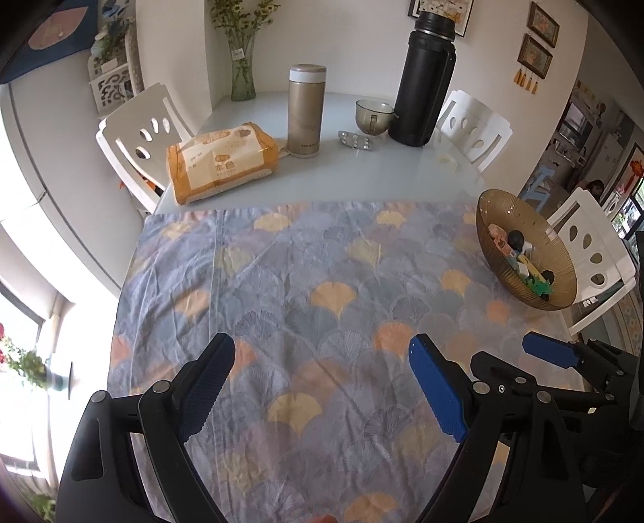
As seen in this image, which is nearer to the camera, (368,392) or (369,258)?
(368,392)

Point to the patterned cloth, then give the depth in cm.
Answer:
(306,282), 31.1 cm

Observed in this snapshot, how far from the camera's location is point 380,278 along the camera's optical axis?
0.324 metres

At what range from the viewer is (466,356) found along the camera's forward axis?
0.875ft

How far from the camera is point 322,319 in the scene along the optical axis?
0.285 meters

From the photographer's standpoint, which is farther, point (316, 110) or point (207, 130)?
point (207, 130)

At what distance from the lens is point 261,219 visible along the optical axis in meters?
0.364

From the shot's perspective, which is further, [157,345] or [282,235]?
[282,235]

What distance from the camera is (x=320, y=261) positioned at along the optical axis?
33.1cm

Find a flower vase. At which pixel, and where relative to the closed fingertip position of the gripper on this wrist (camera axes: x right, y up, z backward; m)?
[242, 68], offset (-0.265, 0.731, -0.492)

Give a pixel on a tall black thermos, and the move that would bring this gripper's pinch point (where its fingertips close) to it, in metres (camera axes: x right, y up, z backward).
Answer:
(427, 81), offset (0.251, 0.471, -0.280)

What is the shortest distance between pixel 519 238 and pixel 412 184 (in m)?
0.250

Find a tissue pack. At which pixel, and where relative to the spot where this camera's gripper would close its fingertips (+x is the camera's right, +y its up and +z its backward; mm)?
[221, 161], offset (-160, 212, -229)

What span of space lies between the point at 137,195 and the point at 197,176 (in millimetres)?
244

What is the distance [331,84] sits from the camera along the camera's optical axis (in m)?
0.782

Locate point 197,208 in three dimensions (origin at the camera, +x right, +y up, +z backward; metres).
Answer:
(-0.204, 0.101, -0.369)

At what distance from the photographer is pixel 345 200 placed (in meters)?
0.411

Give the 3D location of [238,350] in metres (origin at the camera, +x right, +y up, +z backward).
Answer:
(-0.088, -0.090, -0.253)

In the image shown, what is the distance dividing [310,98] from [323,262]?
30.9 cm

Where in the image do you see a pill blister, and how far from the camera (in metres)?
[358, 142], 0.538 metres

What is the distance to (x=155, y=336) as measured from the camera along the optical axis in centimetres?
24.6

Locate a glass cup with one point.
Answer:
(373, 116)

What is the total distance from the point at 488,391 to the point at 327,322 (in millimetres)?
223
